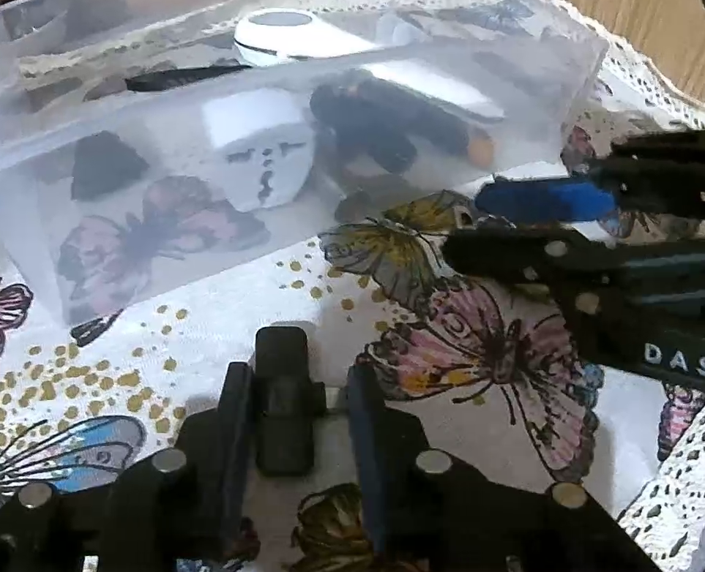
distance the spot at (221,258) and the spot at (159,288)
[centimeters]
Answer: Straight-line distance, the spot at (221,258) to the spot at (159,288): 2.3 cm.
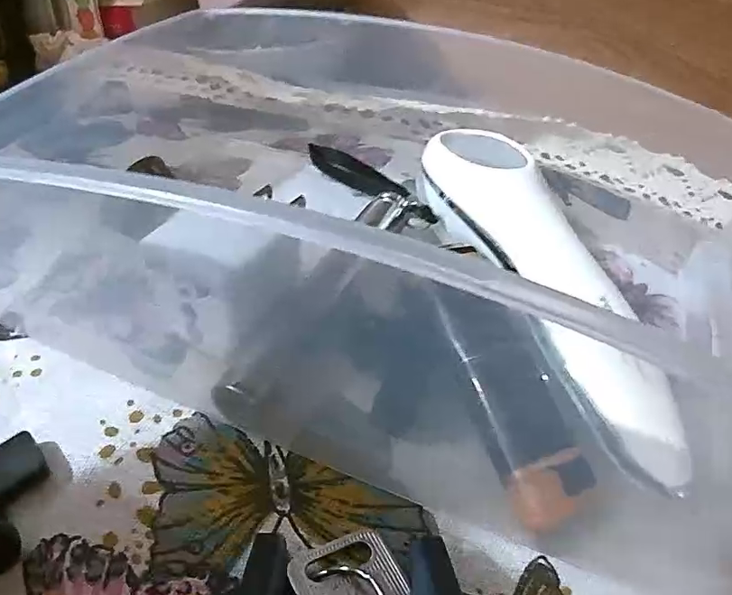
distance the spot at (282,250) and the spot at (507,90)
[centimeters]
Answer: Straight-line distance, the spot at (282,250) to the spot at (507,90): 16.1 cm.
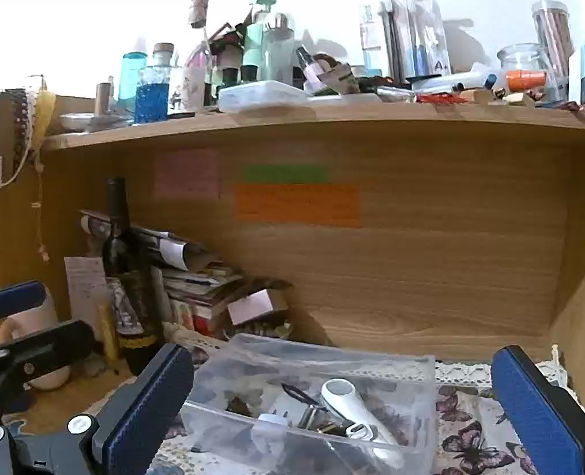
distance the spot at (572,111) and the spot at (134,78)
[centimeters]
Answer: Straight-line distance, the spot at (572,111) to the spot at (134,78): 56.6 cm.
